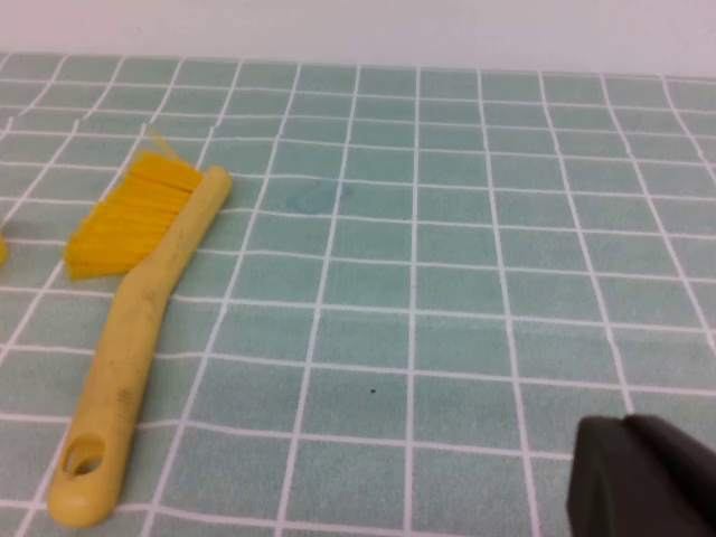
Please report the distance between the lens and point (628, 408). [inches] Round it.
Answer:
12 in
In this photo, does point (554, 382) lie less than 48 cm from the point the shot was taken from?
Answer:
yes
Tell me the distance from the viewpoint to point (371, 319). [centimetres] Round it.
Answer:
34 cm
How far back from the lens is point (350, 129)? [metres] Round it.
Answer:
0.49 m
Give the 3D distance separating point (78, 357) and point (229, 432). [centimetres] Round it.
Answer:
9 cm
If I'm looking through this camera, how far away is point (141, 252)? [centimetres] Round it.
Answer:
37 cm
